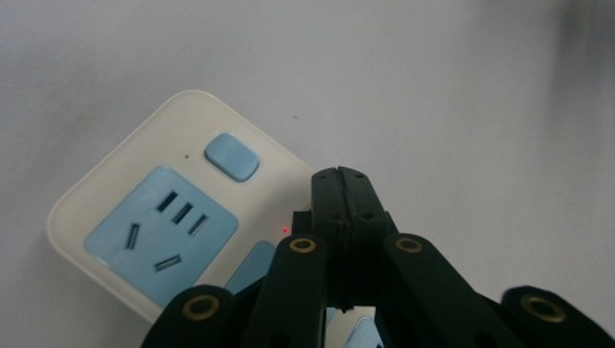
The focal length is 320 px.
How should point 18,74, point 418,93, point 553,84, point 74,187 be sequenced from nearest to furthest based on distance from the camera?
point 74,187, point 18,74, point 418,93, point 553,84

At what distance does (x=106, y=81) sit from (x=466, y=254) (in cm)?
18.7

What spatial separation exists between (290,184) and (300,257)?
0.050 metres

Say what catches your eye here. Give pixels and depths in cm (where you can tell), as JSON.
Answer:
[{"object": "small red light", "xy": [286, 231]}, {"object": "blue socket", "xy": [160, 235], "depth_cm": 10.0}, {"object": "blue switch", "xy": [232, 157], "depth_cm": 11.2}]

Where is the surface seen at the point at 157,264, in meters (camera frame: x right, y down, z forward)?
(-0.047, 0.028, 0.097)

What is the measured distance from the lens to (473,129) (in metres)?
0.177

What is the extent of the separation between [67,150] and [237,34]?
0.313 ft

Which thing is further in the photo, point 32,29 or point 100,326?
point 32,29

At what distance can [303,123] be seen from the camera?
0.156m

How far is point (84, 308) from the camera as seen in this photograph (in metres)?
0.114

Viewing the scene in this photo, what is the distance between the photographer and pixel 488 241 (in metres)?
0.158

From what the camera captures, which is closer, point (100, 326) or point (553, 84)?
point (100, 326)

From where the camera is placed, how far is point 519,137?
18.3cm

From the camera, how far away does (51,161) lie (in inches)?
4.99

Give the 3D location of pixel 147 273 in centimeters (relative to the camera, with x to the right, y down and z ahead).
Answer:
(-4.9, 3.0, 9.6)

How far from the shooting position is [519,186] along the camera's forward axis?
0.565 ft

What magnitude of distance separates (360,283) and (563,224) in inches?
6.16

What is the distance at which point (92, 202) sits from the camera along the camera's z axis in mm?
99
